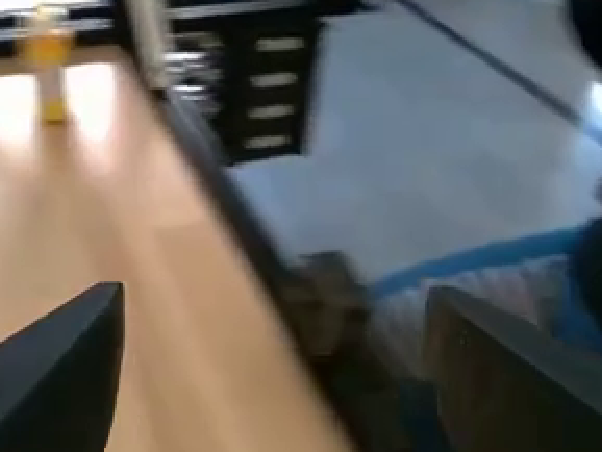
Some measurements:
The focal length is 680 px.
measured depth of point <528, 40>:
3.0 metres
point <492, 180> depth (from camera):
2.1 metres
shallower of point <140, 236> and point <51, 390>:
Point <51, 390>
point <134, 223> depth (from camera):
0.5 metres
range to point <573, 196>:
2.1 metres
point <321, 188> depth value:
2.0 metres
